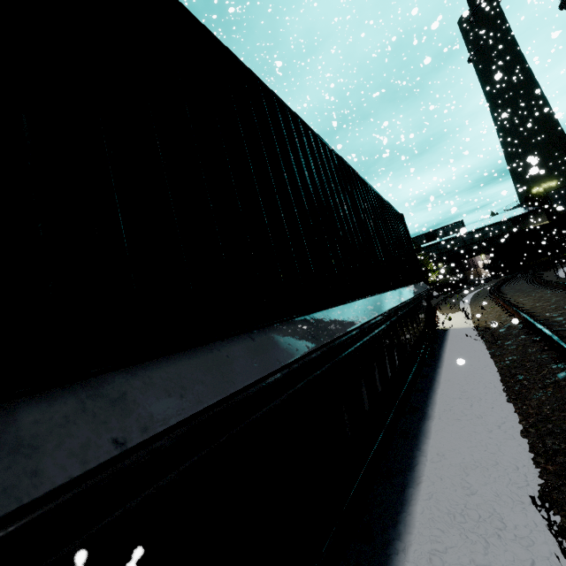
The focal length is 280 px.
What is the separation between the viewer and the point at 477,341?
22.9ft

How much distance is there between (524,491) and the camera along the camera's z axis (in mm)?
2195

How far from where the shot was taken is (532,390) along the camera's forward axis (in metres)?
3.71

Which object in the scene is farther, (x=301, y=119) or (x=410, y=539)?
(x=301, y=119)

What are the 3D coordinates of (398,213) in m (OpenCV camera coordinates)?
(3.72, -2.24, 9.12)

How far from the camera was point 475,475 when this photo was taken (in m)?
2.43

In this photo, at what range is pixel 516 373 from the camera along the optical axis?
14.5 ft

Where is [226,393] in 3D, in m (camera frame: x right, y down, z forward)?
(-0.22, 0.44, 1.12)

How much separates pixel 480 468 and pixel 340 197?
3.37 meters

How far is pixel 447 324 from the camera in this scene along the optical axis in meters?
10.1

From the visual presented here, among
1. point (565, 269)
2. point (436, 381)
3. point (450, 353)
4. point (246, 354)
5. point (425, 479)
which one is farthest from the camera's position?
point (565, 269)

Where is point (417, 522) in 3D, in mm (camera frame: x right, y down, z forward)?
(973, 1725, 2041)

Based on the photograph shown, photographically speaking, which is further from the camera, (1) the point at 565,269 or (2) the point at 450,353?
(1) the point at 565,269

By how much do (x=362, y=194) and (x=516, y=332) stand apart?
501 centimetres

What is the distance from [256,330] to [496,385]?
4465mm

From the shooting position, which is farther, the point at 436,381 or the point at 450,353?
the point at 450,353

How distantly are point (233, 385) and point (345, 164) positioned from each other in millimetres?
4654

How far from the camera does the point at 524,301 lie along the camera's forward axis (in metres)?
10.6

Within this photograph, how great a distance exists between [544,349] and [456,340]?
2.63 meters

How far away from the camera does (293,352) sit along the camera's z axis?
162 cm

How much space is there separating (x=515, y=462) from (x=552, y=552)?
3.02ft

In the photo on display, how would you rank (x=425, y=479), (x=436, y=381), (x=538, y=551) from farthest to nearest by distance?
1. (x=436, y=381)
2. (x=425, y=479)
3. (x=538, y=551)

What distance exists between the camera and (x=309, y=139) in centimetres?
365
